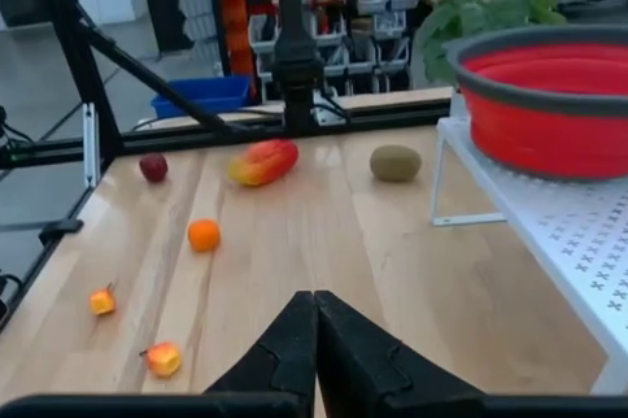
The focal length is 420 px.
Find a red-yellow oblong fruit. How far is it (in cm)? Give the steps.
Location: (266, 161)
Opposite edges: (231, 178), (296, 146)
Apparent size = sqrt((296 - 231)**2 + (178 - 146)**2) = 72 px
True size ~ 11.7 cm
Distance = focal length * true size / apparent size = 420 * 11.7 / 72 = 68.2 cm
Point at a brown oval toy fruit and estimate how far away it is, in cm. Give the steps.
Location: (396, 160)
Opposite edges: (370, 163), (421, 163)
Apparent size = 421 - 370 = 51 px
True size ~ 7.1 cm
Distance = focal length * true size / apparent size = 420 * 7.1 / 51 = 58.5 cm
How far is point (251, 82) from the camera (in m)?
2.536
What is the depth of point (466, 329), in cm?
39.6
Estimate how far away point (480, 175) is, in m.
0.361
